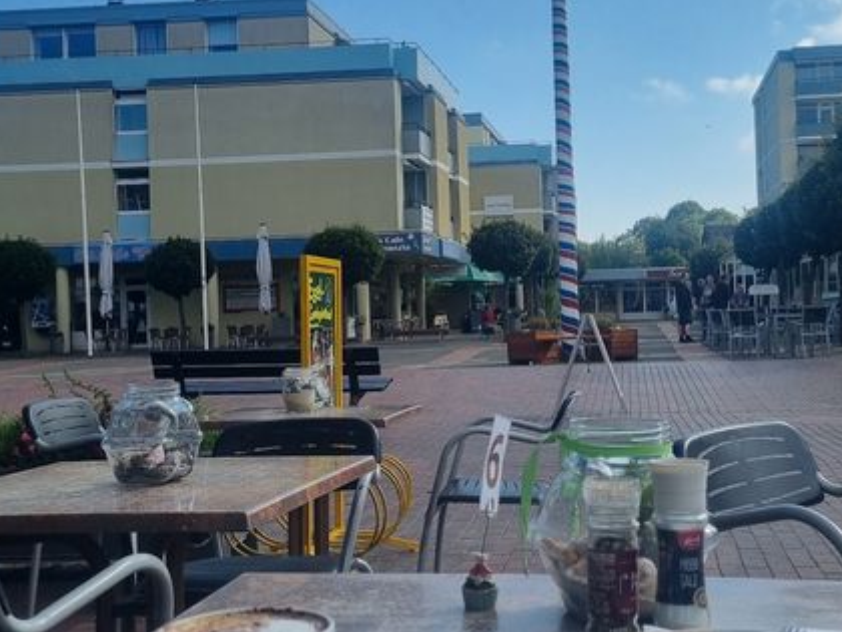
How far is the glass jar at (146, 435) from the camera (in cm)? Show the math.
Edges: (152, 383), (152, 486)
True size ≈ 26.6 cm
Apparent size = 486 - 383 = 103 px
Focal length ≈ 1140 px
Depth = focal length * true size / apparent size = 1140 * 26.6 / 103 = 294.4 cm
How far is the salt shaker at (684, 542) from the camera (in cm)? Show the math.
Edges: (679, 458), (683, 629)
True size ≈ 22.1 cm
Apparent size = sqrt((683 - 679)^2 + (629 - 458)^2) = 171 px
Depth = focal length * true size / apparent size = 1140 * 22.1 / 171 = 147.3 cm
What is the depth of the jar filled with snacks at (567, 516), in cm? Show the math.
Edges: (608, 420), (583, 623)
True size ≈ 28.8 cm
Apparent size = sqrt((608 - 583)^2 + (623 - 420)^2) = 205 px
Depth = focal length * true size / apparent size = 1140 * 28.8 / 205 = 160.2 cm
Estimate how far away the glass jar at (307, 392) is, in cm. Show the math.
Edges: (281, 390), (331, 390)
True size ≈ 22.9 cm
Apparent size = 331 - 281 = 50 px
Depth = focal length * true size / apparent size = 1140 * 22.9 / 50 = 522.1 cm
